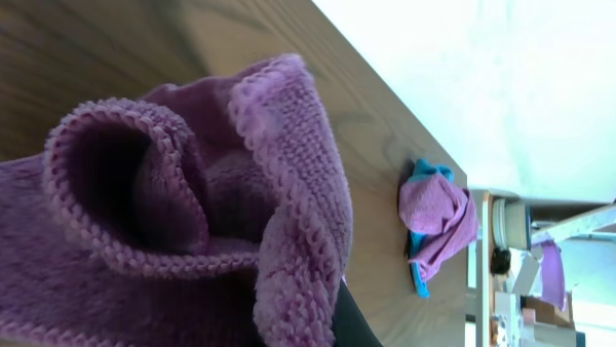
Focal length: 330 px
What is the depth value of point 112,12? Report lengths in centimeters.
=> 17.1 cm
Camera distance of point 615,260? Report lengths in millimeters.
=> 2291 mm
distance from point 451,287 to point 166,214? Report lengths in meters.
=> 0.763 m
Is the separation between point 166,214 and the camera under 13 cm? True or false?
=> true
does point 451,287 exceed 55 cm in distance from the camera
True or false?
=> true
